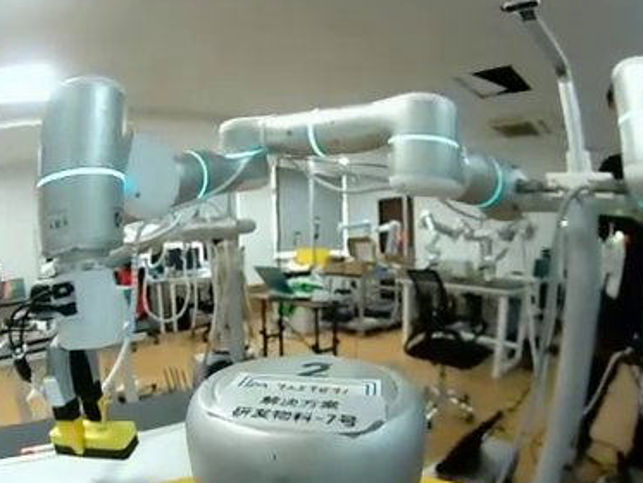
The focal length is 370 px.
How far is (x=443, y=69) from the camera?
289.0 centimetres

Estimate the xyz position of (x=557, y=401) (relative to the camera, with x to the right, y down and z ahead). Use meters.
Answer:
(0.648, 0.391, 0.767)

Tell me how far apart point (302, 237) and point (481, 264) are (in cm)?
275.5

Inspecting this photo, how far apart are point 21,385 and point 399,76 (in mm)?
3510

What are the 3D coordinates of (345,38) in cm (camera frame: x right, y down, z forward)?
(18.5, -159.7, 252.4)

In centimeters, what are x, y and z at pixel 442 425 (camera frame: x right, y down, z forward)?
(73.0, 105.4, 187.4)

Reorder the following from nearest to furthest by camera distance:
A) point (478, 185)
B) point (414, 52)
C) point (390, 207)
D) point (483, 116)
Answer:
point (478, 185) → point (414, 52) → point (483, 116) → point (390, 207)

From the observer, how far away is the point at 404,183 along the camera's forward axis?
23.74 inches

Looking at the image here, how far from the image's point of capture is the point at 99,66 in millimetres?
2376

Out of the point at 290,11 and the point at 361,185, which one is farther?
the point at 361,185

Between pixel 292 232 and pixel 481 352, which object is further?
pixel 292 232

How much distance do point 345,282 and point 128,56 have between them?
11.343 ft

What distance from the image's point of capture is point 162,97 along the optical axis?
3251mm

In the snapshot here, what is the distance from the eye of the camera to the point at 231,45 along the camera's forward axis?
8.305 ft

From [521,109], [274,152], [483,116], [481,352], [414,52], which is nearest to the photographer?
[274,152]

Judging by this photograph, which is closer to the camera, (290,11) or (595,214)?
(595,214)

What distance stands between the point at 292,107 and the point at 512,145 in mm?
2823

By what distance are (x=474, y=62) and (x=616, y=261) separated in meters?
2.589

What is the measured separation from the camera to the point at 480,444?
97.7 cm

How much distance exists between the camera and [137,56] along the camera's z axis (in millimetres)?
2392

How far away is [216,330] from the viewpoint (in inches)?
86.95

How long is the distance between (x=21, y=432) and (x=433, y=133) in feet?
2.856

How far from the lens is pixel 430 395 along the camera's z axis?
2.192 m
